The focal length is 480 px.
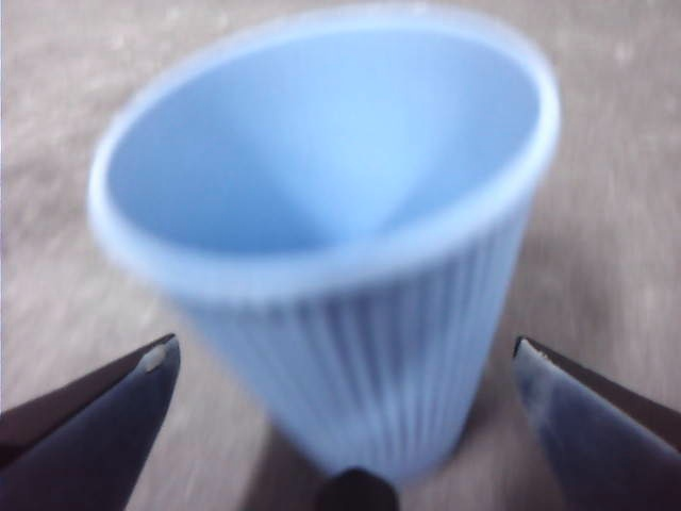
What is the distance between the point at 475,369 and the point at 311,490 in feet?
0.226

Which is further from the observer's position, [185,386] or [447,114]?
[185,386]

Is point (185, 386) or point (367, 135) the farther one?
point (185, 386)

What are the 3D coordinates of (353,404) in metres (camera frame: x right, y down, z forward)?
(0.001, 0.029, 0.092)

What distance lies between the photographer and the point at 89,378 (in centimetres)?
10.1

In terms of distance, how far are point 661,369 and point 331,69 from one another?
5.47 inches

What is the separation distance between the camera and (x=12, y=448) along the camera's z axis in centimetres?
7.3

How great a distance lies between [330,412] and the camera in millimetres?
96

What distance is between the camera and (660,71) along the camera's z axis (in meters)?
0.277

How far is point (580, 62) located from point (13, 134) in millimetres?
398

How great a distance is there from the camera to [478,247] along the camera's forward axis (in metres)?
0.068

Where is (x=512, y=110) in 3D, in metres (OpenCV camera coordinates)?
(0.030, -0.027, 0.089)

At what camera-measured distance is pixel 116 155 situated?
89mm

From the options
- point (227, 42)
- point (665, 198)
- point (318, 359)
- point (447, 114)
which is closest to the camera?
point (318, 359)

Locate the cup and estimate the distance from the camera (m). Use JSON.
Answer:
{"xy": [331, 235], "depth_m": 0.147}

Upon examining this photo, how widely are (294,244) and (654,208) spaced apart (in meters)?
0.160

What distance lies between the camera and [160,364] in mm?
115

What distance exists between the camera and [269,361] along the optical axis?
80 millimetres
